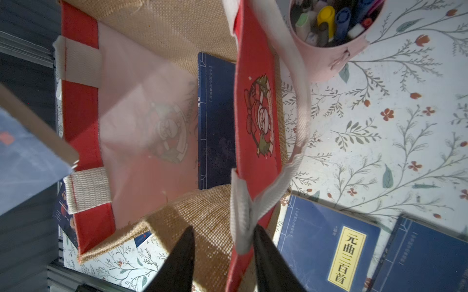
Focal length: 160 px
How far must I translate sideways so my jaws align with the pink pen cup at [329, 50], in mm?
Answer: right: 110 millimeters
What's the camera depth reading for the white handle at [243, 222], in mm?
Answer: about 86 millimeters
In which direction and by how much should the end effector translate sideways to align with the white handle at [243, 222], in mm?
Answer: right: 8 millimeters
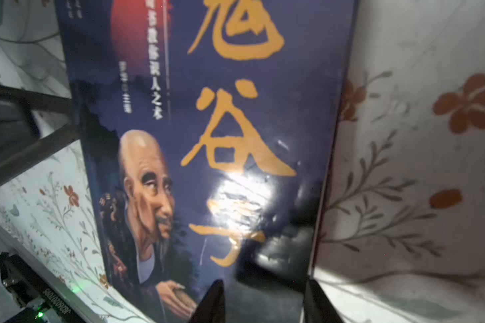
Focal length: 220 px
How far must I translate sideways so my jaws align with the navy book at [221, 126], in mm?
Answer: left: 19 millimeters
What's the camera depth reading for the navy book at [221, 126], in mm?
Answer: about 87 millimeters
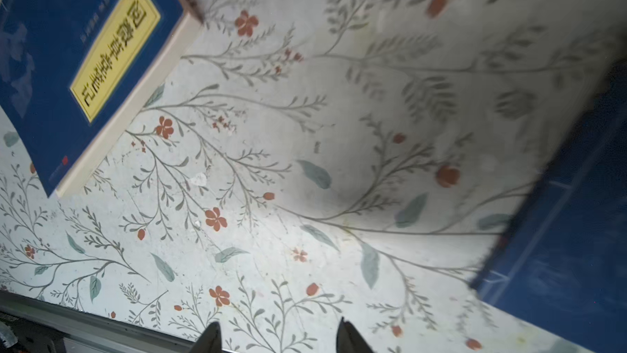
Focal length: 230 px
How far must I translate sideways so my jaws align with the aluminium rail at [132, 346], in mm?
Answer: left: 158 millimeters
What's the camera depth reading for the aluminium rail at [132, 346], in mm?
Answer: about 243 millimeters
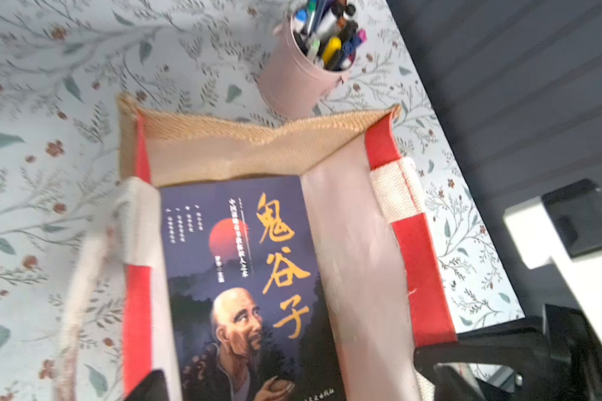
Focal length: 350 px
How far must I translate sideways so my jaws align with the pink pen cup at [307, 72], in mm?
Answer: right: 12 millimeters
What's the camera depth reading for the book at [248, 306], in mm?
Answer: about 299 millimeters
